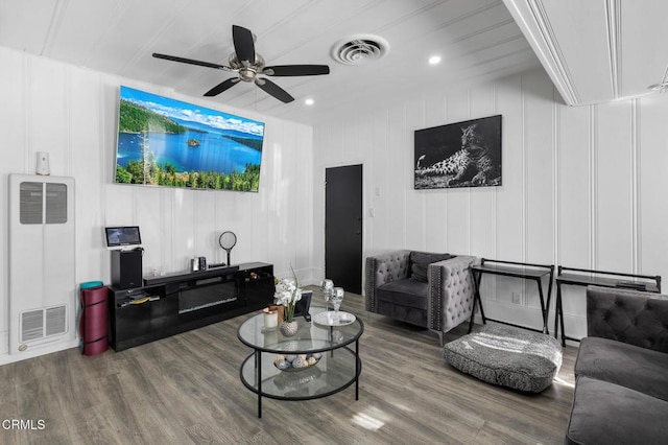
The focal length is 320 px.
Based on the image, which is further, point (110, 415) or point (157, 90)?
point (157, 90)

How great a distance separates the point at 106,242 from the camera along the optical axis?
3.33 metres

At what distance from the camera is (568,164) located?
10.5ft

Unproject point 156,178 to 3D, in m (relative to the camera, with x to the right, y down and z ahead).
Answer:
(-2.00, -0.50, 3.57)

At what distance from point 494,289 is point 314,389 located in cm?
251

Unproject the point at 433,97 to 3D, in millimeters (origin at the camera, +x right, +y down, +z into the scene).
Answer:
(1289, -1613, 4109)

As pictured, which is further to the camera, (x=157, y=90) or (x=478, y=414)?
(x=157, y=90)

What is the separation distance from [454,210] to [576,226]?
1.22 metres

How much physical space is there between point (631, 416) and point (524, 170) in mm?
2674

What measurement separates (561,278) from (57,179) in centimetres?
483

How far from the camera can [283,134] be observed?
5.25 metres

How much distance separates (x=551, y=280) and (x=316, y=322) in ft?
8.12

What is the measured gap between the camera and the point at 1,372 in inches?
104

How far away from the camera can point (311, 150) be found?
18.7 feet

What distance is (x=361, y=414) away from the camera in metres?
2.10

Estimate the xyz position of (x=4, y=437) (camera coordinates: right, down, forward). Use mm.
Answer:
(-1962, 1278, 1894)

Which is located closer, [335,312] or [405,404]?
[405,404]

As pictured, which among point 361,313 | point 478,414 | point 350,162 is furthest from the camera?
point 350,162

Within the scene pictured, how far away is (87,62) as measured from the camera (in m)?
3.16

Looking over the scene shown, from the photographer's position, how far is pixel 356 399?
2242 millimetres

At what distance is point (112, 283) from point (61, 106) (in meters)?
1.84

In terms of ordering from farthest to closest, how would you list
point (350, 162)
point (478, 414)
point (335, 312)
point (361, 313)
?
point (350, 162)
point (361, 313)
point (335, 312)
point (478, 414)

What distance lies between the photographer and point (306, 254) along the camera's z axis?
566cm
